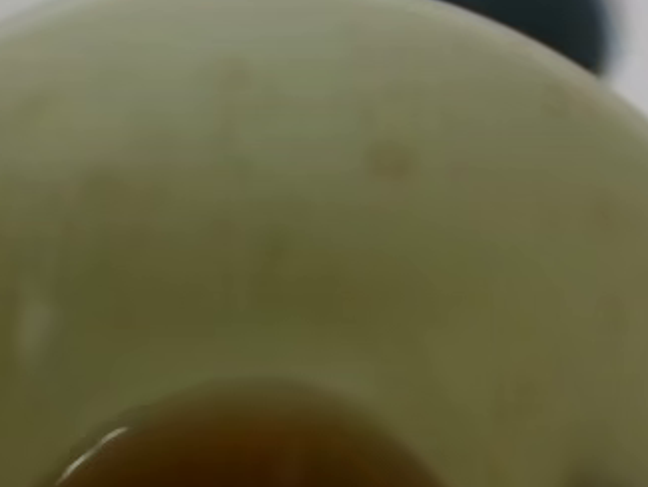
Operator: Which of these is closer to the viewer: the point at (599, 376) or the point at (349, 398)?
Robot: The point at (599, 376).
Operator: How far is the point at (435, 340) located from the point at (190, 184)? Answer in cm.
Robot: Approx. 3.4 cm.
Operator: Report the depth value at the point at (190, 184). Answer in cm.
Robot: Approx. 13.0 cm.
